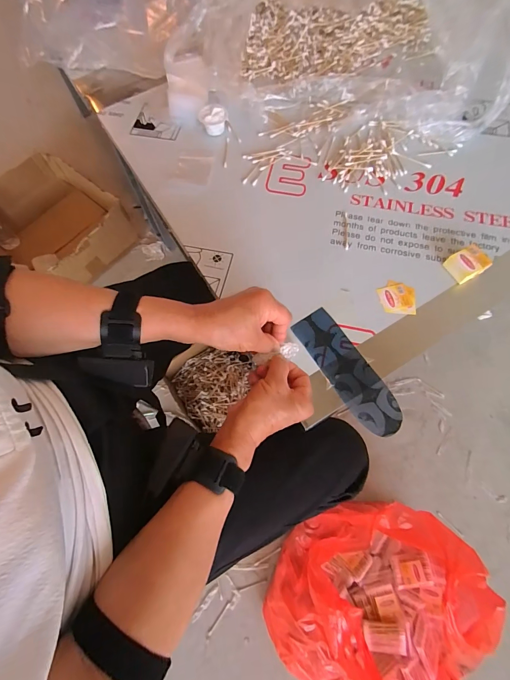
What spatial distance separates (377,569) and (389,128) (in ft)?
2.76

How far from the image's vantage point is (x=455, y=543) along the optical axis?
454 millimetres

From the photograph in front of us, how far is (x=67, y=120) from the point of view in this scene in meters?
1.35

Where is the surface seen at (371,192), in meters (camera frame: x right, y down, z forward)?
(0.197, -0.248, 0.550)

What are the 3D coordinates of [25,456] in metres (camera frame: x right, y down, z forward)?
(-0.130, 0.066, 0.182)

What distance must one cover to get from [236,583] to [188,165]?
887 millimetres

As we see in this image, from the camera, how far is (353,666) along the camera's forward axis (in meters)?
0.58

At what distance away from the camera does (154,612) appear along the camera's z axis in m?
0.23

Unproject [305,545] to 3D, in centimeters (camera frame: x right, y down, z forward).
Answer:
(10.9, 43.8, 67.9)

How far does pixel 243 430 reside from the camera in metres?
0.32

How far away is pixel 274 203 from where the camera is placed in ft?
1.82

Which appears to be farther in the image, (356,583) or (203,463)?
(356,583)

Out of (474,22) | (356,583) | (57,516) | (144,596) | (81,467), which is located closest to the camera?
(57,516)

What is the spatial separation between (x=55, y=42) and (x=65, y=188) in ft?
1.57

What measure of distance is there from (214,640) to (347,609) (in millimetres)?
356

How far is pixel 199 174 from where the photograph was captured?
57.7 cm

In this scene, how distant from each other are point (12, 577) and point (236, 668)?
77.2cm

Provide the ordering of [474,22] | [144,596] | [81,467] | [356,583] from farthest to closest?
[356,583]
[474,22]
[81,467]
[144,596]

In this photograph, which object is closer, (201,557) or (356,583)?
(201,557)

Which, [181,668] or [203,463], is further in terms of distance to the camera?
[181,668]

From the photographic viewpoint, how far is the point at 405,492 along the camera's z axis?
31.01 inches

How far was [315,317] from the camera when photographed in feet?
1.55

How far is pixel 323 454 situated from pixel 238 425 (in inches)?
6.94
